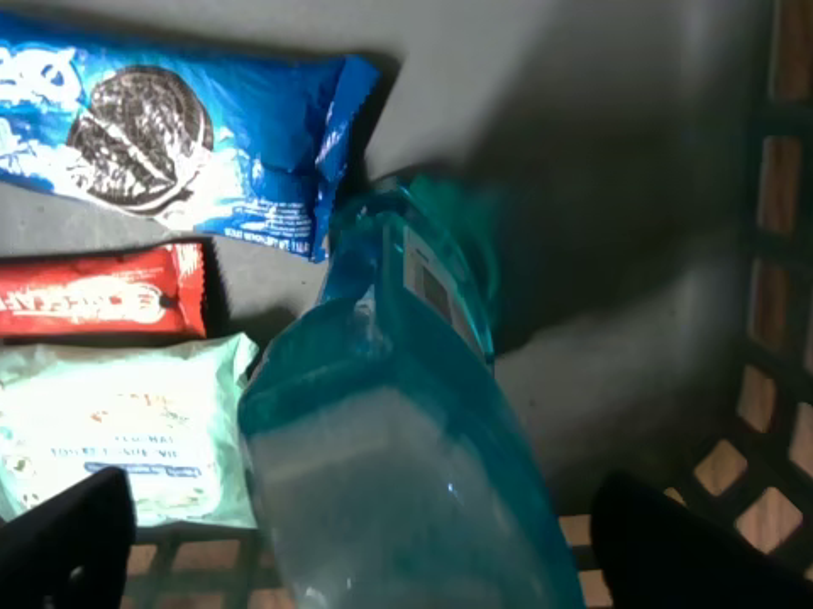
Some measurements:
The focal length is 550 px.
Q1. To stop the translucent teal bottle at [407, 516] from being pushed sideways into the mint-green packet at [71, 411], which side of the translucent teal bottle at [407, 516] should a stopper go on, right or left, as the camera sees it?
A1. left

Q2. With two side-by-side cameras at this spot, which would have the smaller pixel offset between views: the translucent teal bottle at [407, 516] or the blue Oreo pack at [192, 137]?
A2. the blue Oreo pack

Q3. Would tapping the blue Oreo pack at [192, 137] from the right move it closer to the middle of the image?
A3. no

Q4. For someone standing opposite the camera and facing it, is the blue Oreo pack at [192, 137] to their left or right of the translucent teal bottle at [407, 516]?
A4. right

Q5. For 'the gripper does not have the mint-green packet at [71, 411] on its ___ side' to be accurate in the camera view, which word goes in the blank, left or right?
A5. right

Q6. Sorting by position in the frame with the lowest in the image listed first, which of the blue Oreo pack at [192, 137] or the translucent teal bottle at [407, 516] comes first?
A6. the translucent teal bottle

